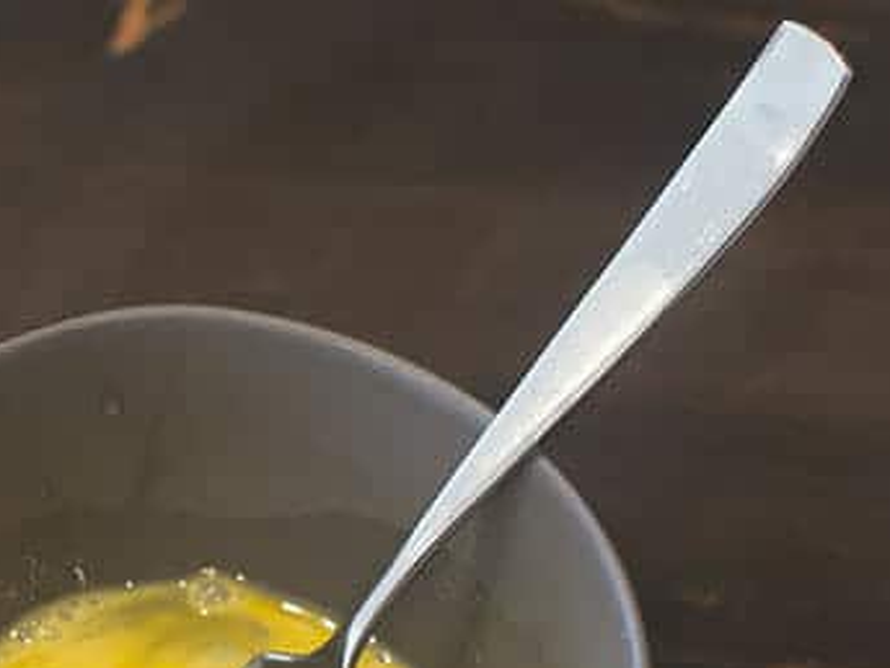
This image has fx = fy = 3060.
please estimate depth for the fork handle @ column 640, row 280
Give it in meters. 0.498 m
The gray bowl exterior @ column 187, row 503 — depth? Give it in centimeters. 54.2 cm
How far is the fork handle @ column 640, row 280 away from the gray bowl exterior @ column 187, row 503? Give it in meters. 0.092 m
